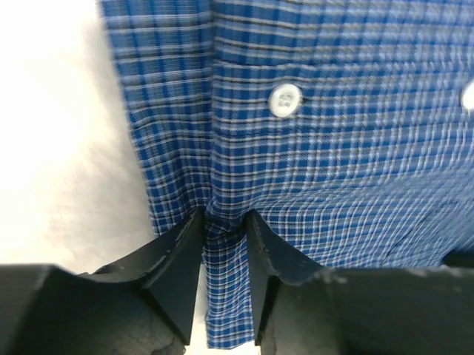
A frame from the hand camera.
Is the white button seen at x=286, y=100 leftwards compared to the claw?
no

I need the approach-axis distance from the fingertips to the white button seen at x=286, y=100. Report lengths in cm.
roughly 2.6 centimetres

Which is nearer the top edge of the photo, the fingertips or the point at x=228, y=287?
the fingertips

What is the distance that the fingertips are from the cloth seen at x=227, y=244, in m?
roughly 0.017 metres

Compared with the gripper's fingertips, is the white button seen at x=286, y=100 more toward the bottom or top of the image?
top

